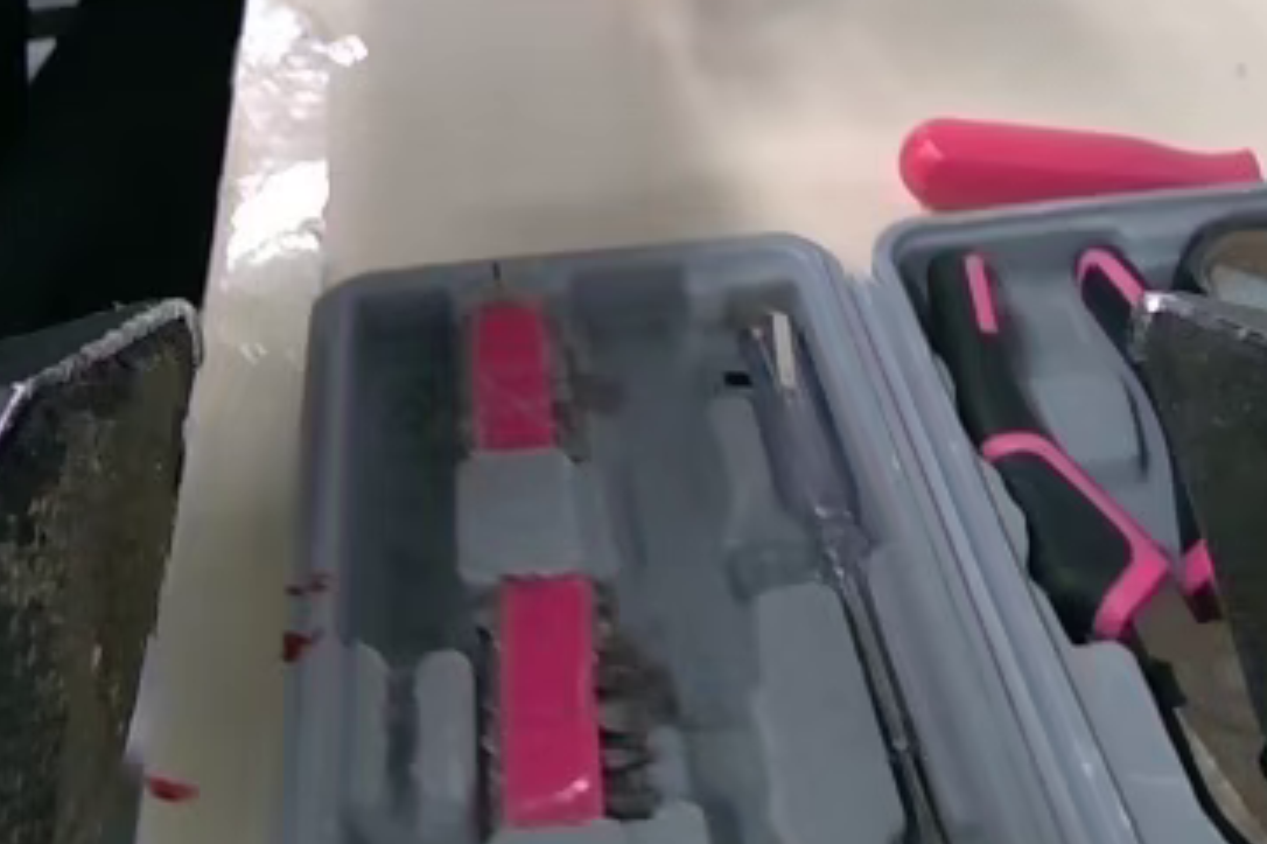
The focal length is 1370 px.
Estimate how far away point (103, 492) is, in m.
0.08
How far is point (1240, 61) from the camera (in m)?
0.39
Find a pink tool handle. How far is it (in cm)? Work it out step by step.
Position in the image: (960, 162)
Opposite edges: (901, 164), (1258, 164)
Apparent size = 1258 - 901 = 357 px
Actual size: about 8.4 cm
Depth = focal length * actual size / apparent size = 1370 * 8.4 / 357 = 32.2 cm
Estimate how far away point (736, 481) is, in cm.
27.7
